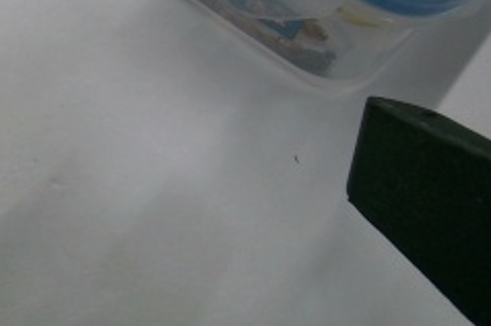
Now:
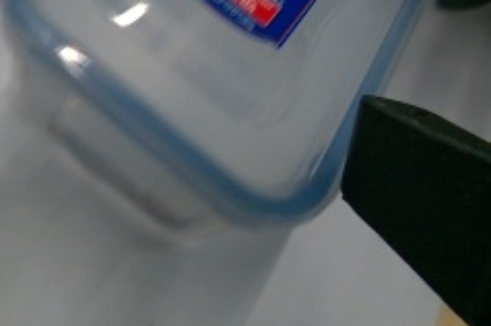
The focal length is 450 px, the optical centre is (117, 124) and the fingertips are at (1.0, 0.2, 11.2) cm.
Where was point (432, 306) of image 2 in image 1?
out of view
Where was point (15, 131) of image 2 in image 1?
[167, 6]
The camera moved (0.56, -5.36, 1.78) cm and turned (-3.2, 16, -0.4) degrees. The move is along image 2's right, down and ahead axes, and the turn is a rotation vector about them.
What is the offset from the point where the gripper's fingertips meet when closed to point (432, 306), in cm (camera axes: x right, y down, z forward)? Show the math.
In image 1: out of view, so can't triangulate
Estimated depth ≈ 15.0 cm
Right of the camera ≈ 10.6 cm
Down from the camera ≈ 6.2 cm
Offset = (right, down, depth) − fingertips = (10.6, 6.2, 15.0) − (1.0, 0.2, 11.2) = (9.6, 6.0, 3.8) cm
If I closed now, would that point be between the fingertips? no
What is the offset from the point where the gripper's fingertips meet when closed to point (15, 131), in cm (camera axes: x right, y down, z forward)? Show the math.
In image 1: (167, 6)
Lens distortion: small
Corrected for the turn = (167, 6) rotated by (3.2, -16, 0.4) degrees = (41, -23)
Shift in y = -23 − 131 = -154 px
Pixels from centre = -23 − 124 = -147 px
Depth = (focal length × move down − pixels from centre × move ahead) / shift = (450 × (-5.36) − (-147) × 1.78) / (-154) = (-2412 − (-261.66)) / (-154) = -2150.34 / (-154) = 14.0 cm
Right of the camera = (x − centre x) × depth / focal length = (15 − 117) × 14.0 / 450 = -3.2 cm
Down from the camera = (y − centre y) × depth / focal length = (131 − 124) × 14.0 / 450 = 0.2 cm
Offset = (right, down, depth) − fingertips = (-3.2, 0.2, 14.0) − (1.0, 0.2, 11.2) = (-4.2, 0.0, 2.8) cm
If I closed now, would that point be between the fingertips? no
